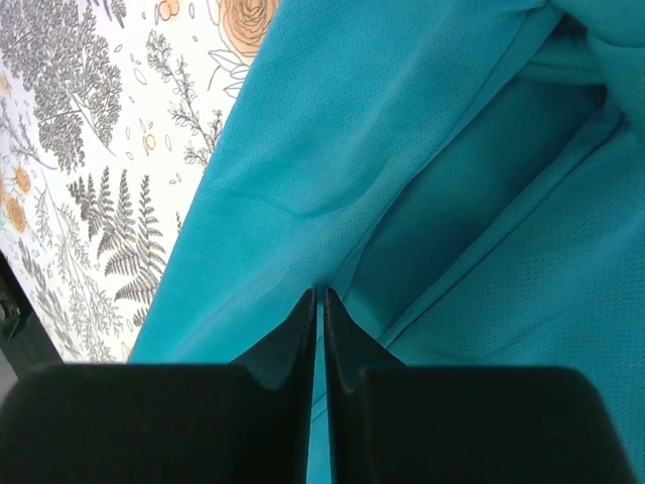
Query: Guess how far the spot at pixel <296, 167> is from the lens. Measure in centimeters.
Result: Its depth is about 15.6 cm.
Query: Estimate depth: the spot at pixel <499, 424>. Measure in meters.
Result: Depth: 0.031 m.
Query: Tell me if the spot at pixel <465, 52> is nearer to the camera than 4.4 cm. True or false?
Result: false
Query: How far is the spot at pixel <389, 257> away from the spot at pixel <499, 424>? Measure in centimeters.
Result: Straight line: 11.7 cm.
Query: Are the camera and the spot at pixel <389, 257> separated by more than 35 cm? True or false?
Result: false
